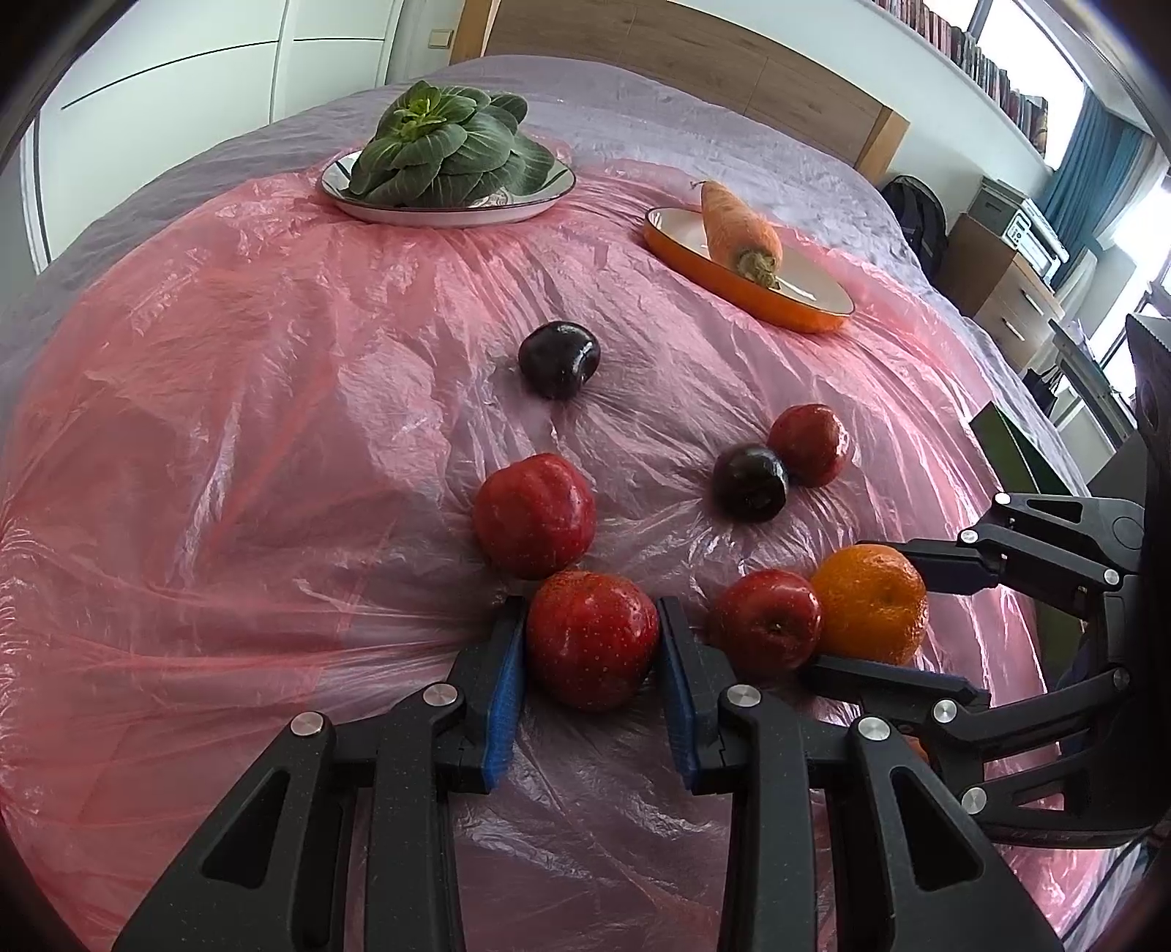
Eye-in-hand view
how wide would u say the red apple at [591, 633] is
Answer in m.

0.030 m wide.

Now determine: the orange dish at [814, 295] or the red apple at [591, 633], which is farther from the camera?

The orange dish, by depth.

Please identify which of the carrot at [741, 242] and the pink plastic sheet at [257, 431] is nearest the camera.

I'd say the pink plastic sheet.

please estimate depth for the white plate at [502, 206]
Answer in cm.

It's about 23.0 cm away.

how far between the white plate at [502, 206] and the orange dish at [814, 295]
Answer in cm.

23.6 cm or so.

